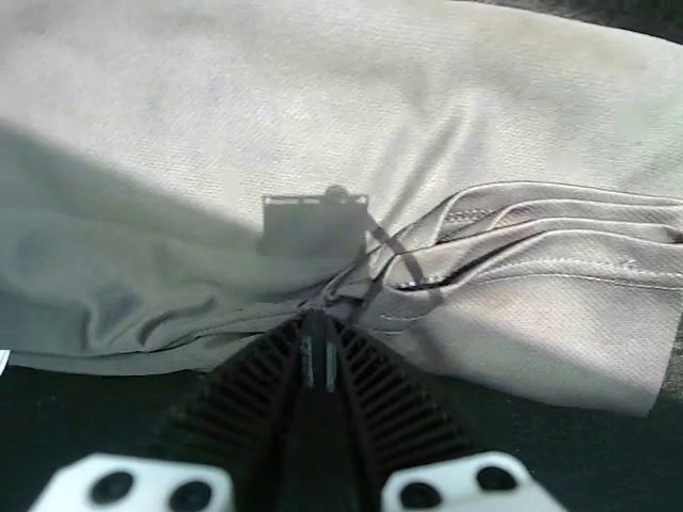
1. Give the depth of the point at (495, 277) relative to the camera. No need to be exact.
7 inches
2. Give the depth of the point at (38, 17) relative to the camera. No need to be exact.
6 inches
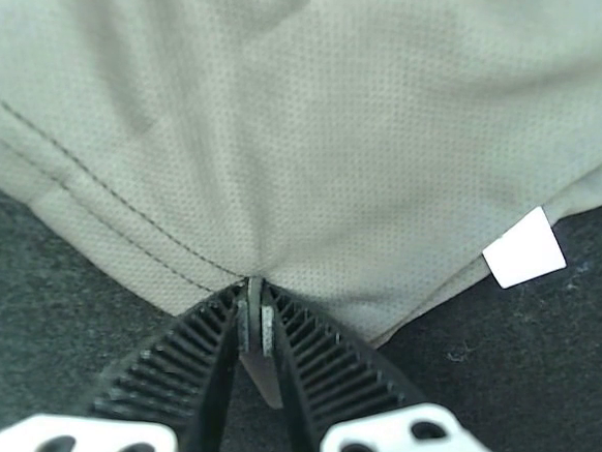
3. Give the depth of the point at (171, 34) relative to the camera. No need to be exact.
5 inches
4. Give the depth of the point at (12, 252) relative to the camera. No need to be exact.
5 inches
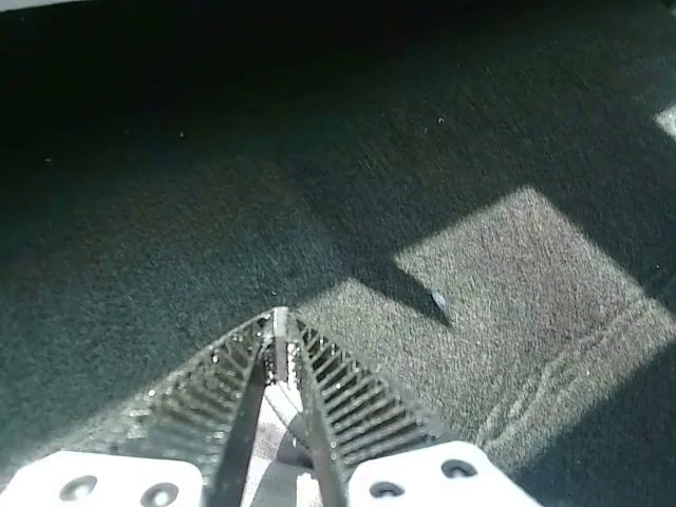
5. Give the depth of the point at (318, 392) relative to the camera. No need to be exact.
4 inches
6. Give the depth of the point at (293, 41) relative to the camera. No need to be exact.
12 inches
